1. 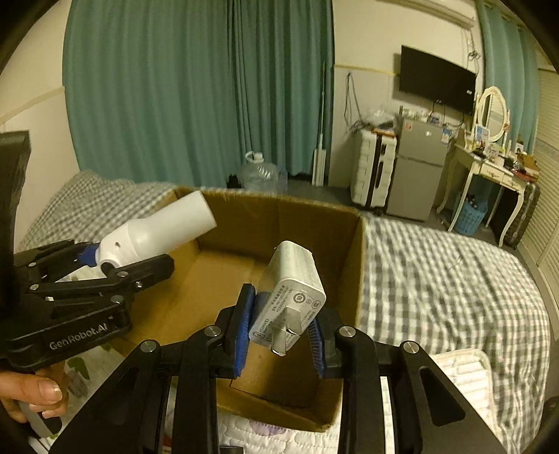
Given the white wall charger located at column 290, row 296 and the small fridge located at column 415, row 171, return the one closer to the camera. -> white wall charger
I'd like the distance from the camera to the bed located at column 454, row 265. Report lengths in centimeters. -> 26.4
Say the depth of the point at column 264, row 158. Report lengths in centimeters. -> 208.6
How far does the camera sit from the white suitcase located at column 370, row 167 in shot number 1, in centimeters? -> 135.6
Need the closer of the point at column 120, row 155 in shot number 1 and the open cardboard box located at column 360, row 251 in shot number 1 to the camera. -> open cardboard box located at column 360, row 251 in shot number 1
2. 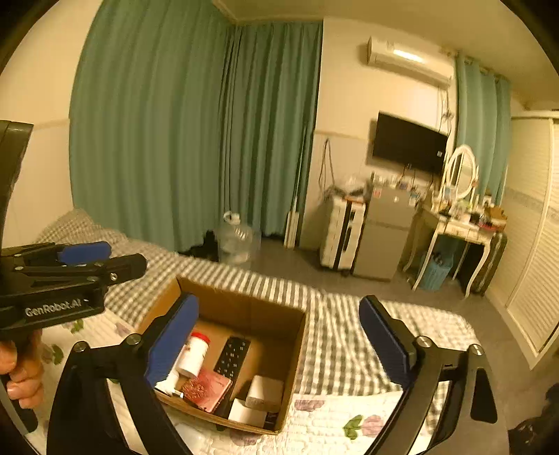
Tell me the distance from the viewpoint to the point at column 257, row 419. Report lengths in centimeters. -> 20.7
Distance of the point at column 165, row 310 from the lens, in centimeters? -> 27.6
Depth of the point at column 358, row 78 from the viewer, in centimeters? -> 146.6
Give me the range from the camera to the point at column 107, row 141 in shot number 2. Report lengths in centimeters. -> 79.6
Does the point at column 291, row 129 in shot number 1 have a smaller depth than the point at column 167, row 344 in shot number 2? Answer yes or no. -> no
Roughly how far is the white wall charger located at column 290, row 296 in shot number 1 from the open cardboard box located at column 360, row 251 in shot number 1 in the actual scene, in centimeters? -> 10.2
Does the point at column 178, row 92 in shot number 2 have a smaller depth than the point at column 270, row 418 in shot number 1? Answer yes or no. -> no
